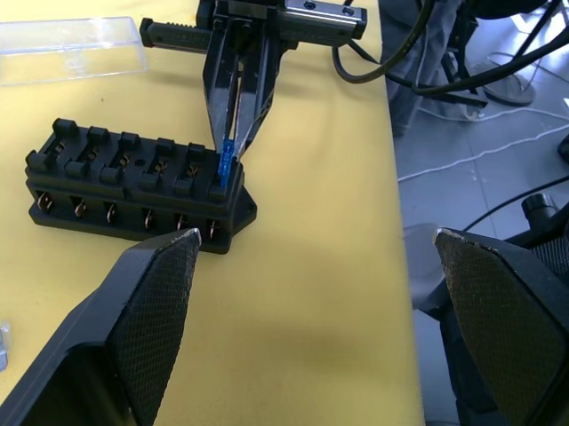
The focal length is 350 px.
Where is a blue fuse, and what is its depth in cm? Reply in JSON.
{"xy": [224, 170], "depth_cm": 15.5}
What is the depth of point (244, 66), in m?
0.171
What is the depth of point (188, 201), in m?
0.152
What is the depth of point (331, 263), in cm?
18.3
